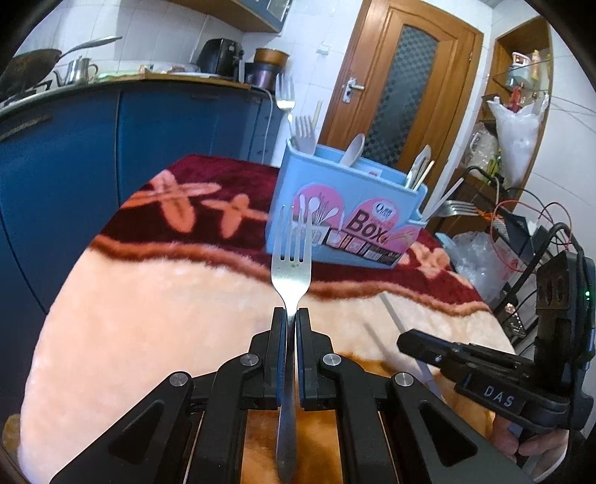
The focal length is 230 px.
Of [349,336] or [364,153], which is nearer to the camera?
[349,336]

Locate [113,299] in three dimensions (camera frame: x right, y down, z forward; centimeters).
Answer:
(-15.2, 3.8, 14.8)

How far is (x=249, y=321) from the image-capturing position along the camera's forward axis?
17.7 centimetres

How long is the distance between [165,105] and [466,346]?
854 mm

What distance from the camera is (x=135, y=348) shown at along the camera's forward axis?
0.413ft

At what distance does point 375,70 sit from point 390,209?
4.517ft

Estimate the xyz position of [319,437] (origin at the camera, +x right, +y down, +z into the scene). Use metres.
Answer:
(0.017, 0.120, 0.115)

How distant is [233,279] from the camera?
20.7 cm

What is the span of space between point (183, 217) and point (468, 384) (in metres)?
0.320

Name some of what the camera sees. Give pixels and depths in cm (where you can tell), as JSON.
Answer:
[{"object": "metal fork", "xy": [291, 268], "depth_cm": 14.0}, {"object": "blue utensil box", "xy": [346, 209], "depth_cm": 22.3}, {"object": "plush blanket", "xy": [149, 298], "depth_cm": 16.3}, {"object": "wooden door", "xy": [402, 86], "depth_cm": 101.6}, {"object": "white spoon", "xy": [354, 149], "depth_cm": 22.6}, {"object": "blue kitchen cabinet", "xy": [75, 168]}]

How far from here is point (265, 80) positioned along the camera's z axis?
1096 millimetres

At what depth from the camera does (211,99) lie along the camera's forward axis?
27.44 inches

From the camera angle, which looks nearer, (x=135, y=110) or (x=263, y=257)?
(x=263, y=257)

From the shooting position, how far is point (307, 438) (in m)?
0.113

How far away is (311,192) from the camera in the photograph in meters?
0.211

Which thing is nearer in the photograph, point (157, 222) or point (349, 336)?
point (349, 336)

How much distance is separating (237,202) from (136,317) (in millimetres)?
223

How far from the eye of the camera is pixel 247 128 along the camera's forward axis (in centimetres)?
106.4
